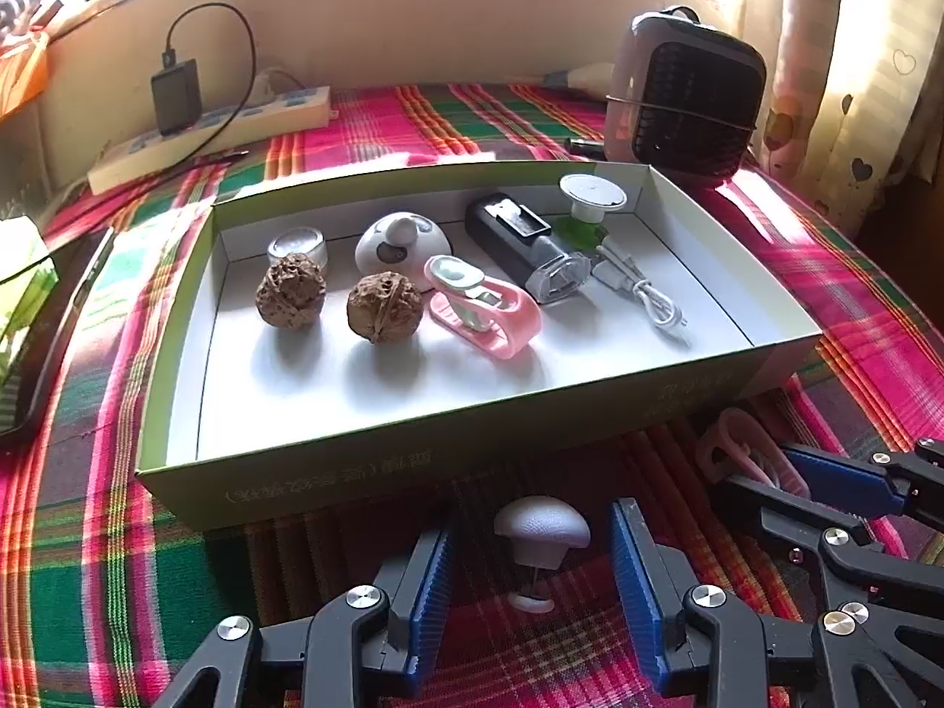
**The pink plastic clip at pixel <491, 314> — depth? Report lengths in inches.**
Approx. 6.0 inches

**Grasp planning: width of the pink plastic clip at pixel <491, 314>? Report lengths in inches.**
Approx. 1.0 inches

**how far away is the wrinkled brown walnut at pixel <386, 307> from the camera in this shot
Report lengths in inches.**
Approx. 5.7 inches

